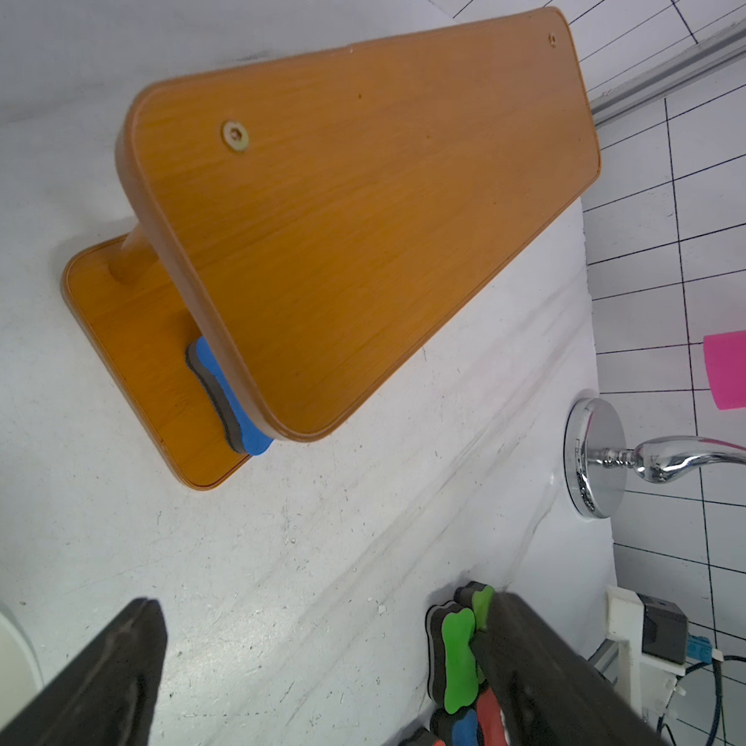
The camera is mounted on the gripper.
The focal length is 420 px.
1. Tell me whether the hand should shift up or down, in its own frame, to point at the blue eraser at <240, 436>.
down
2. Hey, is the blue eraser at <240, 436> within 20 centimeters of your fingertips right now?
yes
